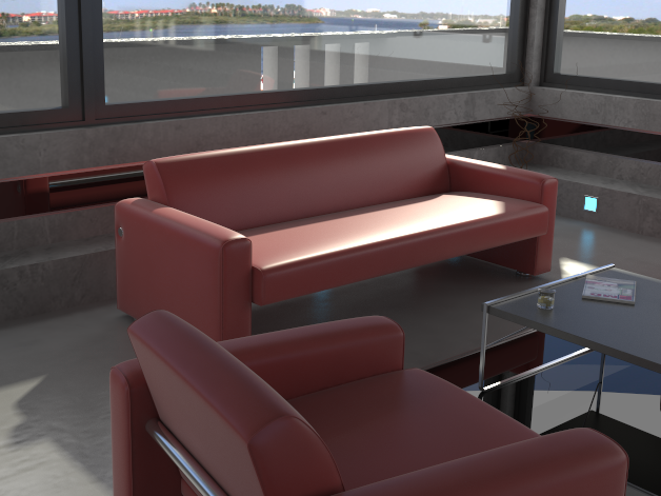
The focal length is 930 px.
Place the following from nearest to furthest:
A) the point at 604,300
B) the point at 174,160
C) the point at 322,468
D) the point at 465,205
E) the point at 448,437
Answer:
the point at 322,468 < the point at 448,437 < the point at 604,300 < the point at 174,160 < the point at 465,205

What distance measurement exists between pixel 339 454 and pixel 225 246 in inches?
68.6

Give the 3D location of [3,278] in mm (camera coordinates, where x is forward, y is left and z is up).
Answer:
(4973, 1770, -166)

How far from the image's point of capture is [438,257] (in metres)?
5.20

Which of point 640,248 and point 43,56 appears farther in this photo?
point 640,248

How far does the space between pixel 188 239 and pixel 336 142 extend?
163 centimetres

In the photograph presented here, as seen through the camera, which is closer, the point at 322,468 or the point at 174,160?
the point at 322,468

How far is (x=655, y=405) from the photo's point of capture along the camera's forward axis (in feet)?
14.2

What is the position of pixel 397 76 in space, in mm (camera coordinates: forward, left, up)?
(7289, -521, 1342)

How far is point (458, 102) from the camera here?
7610mm

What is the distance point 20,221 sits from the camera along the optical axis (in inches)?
209

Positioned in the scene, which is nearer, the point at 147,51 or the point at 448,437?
the point at 448,437

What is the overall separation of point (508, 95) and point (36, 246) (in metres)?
4.38

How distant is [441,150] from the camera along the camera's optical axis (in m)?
6.35

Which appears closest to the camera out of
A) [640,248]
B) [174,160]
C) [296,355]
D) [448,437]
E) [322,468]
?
[322,468]

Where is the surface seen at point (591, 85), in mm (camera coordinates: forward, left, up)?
(7914, -2178, 1361)

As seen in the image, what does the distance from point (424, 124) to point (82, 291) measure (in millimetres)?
3246

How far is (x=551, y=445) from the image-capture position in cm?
246

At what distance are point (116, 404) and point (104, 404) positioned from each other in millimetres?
1311

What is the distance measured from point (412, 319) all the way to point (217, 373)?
3.05 m

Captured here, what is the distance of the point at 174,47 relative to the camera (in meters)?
5.89

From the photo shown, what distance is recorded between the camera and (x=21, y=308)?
508 centimetres

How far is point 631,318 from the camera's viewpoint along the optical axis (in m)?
4.16
